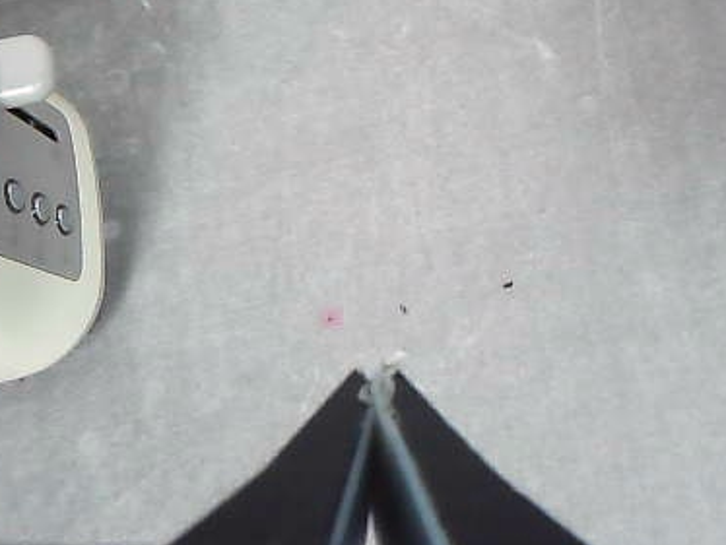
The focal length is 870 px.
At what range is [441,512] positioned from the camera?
0.293 ft

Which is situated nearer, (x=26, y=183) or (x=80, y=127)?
(x=26, y=183)

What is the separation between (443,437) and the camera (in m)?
0.11

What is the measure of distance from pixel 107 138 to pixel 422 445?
401 mm

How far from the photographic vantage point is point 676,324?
1.345 ft

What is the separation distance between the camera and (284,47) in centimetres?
46.3

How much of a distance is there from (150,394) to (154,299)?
4.7 cm

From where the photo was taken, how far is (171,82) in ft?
1.54

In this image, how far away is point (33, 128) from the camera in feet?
1.25

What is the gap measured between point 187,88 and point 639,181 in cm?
24.0

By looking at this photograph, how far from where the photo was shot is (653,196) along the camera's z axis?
422 millimetres

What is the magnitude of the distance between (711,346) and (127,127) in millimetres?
315

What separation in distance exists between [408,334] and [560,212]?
9.6 cm

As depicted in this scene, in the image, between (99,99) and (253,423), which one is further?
(99,99)

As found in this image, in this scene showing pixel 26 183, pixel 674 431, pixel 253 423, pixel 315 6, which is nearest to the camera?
pixel 26 183

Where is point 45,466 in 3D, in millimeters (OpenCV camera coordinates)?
(-155, 94, 441)

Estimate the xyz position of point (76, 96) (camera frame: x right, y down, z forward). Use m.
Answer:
(-0.155, -0.096, 0.475)

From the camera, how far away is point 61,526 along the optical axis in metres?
0.43

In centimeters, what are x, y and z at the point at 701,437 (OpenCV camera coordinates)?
(15.4, 7.5, 40.1)

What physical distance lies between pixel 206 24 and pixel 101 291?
15.6 cm

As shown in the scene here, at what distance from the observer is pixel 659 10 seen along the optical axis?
43.7cm

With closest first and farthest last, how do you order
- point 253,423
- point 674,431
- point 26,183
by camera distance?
point 26,183 < point 674,431 < point 253,423

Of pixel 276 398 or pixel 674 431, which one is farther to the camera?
pixel 276 398
